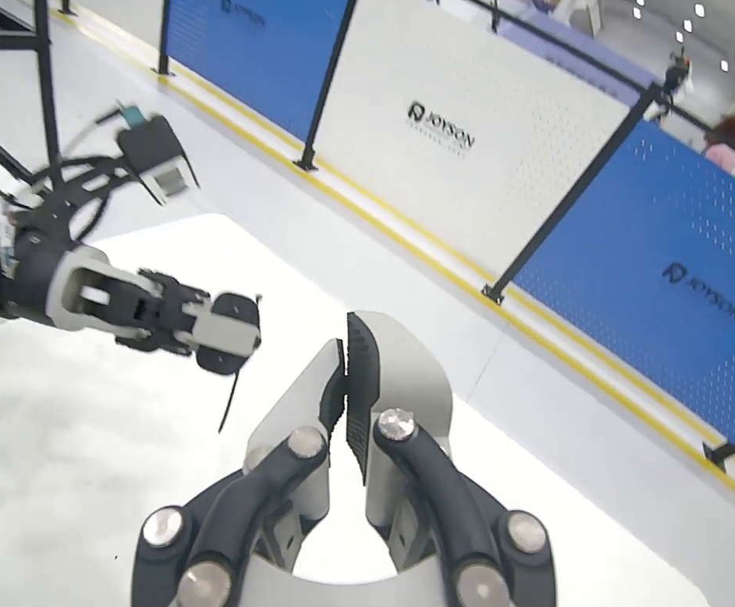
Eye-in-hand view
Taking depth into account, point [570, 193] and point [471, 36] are 0.8 m apart.
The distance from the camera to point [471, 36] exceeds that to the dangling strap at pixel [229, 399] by 1.2 m.
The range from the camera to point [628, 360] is 2.0 m.
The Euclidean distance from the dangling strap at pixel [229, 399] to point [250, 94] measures 2.1 m.
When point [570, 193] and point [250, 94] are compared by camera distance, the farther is point [250, 94].
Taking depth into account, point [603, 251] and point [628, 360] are 0.6 m apart.
